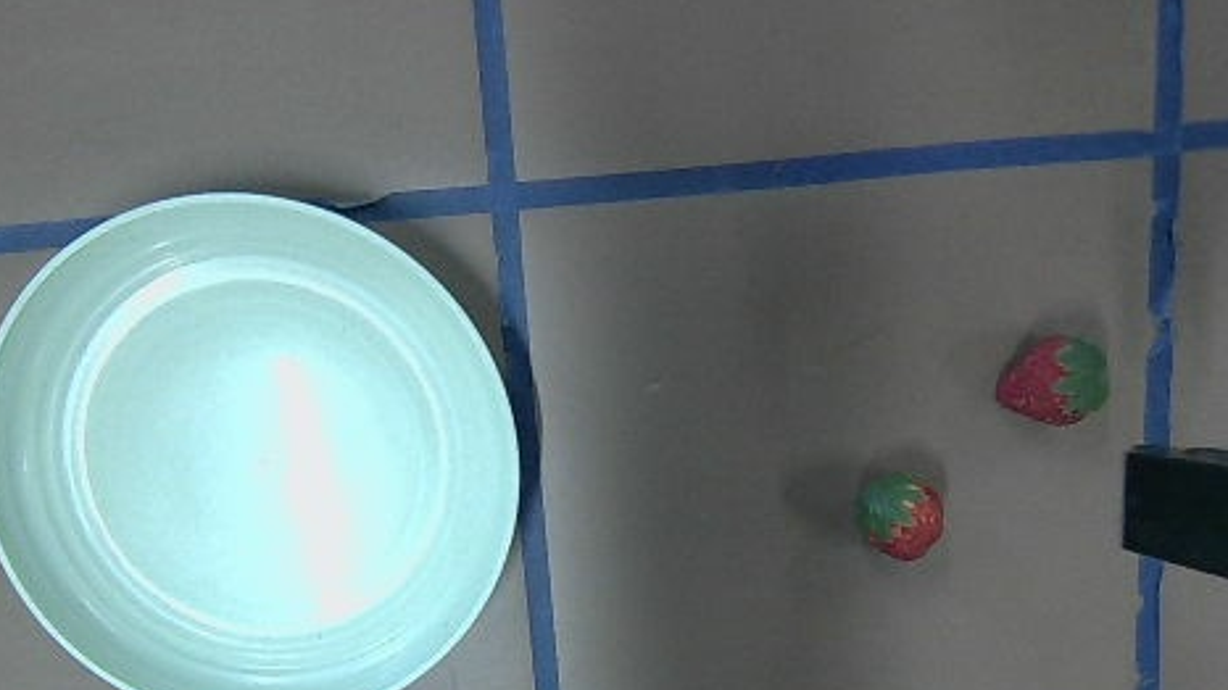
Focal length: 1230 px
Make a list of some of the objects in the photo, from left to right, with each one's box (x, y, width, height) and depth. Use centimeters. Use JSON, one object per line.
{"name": "red strawberry", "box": [859, 474, 84, 87], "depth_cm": 44.5}
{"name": "red strawberry", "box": [996, 334, 113, 93], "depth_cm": 43.3}

